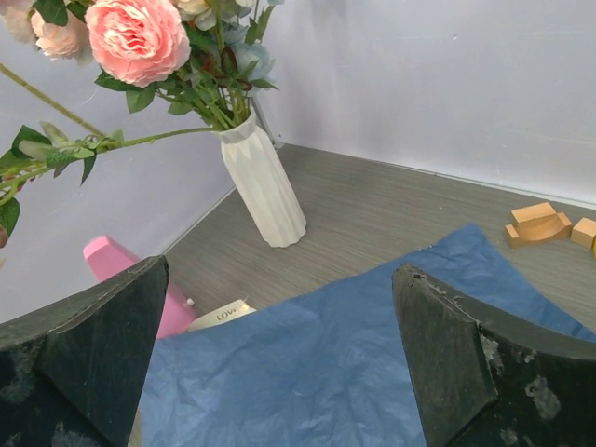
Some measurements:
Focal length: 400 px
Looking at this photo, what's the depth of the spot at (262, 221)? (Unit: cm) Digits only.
67.2
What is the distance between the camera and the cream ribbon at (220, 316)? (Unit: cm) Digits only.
62.6
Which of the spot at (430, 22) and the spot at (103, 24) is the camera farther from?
spot at (430, 22)
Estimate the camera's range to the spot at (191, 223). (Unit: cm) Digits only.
85.4
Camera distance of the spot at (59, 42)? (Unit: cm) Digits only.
41.2
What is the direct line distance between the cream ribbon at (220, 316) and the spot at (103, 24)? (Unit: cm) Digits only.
44.2
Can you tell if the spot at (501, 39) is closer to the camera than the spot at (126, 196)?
yes
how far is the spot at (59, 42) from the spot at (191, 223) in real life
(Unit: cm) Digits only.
48.2
